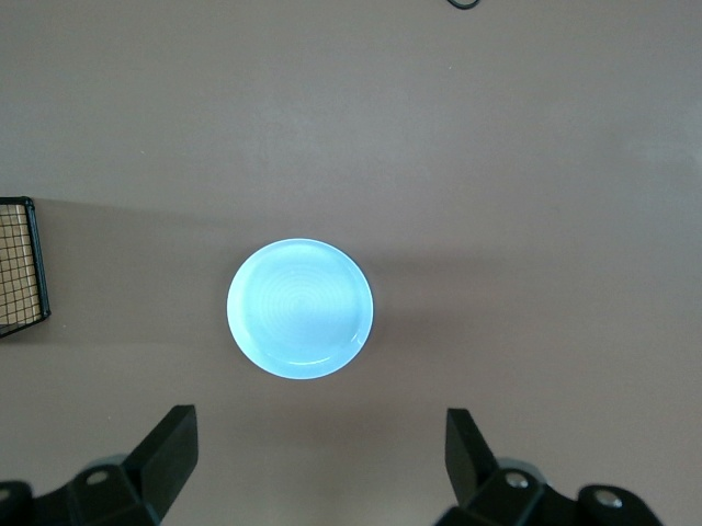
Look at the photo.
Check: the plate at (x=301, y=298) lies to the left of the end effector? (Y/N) Y.
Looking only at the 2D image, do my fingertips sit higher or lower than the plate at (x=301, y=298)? The fingertips are lower in the 2D image.
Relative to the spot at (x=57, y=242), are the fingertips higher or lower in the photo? The fingertips are lower in the photo.
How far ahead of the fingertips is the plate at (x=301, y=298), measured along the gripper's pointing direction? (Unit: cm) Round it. It's 39 cm.
